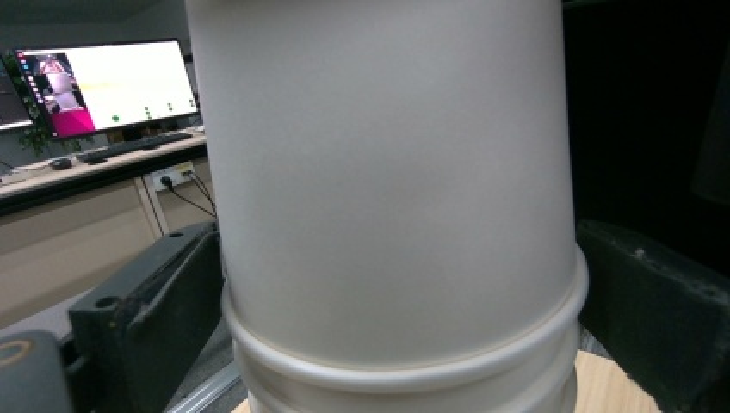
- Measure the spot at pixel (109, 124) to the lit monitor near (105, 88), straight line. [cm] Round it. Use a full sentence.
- The distance separating the spot at pixel (109, 124) and the lit monitor near (105, 88) is roughly 15 cm.
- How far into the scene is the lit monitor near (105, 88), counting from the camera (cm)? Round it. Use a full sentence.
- The lit monitor near (105, 88) has a depth from the camera of 152 cm.
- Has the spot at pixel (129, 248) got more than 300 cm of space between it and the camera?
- No.
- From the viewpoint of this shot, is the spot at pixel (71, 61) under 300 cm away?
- Yes.
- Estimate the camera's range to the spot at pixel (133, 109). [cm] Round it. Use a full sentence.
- The estimated depth of the spot at pixel (133, 109) from the camera is 159 cm.
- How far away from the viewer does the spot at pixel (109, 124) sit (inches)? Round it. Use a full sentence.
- The camera is separated from the spot at pixel (109, 124) by 61 in.
